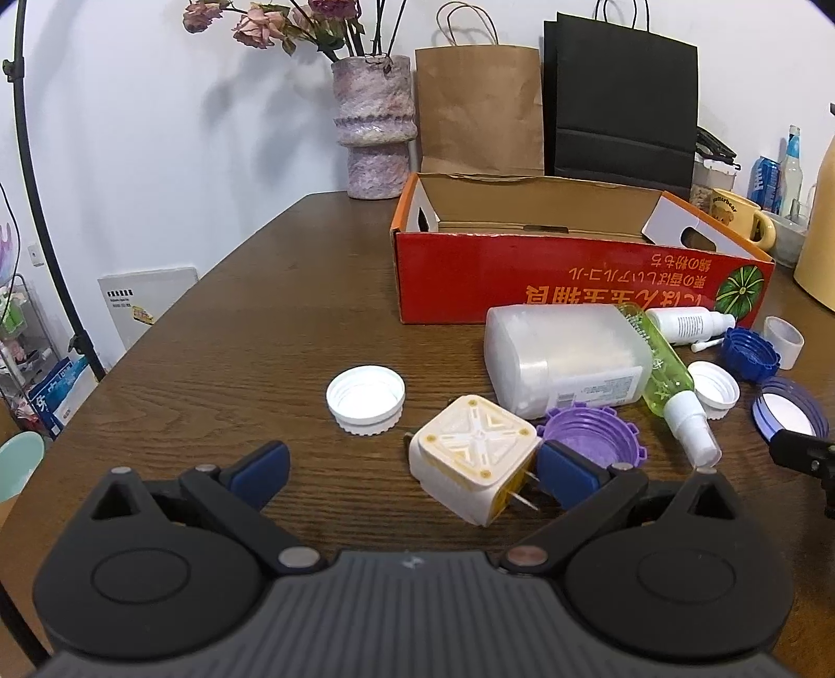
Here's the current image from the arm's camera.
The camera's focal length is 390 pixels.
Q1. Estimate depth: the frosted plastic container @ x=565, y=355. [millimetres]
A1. 185 millimetres

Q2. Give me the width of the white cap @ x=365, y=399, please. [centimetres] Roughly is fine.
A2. 4 centimetres

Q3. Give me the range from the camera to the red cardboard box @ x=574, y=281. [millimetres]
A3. 252 millimetres

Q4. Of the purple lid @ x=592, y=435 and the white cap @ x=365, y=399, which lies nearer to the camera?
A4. the purple lid

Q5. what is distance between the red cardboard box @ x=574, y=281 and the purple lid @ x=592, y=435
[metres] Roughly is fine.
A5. 0.12 metres

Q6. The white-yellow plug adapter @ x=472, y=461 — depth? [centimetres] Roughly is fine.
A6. 14 centimetres

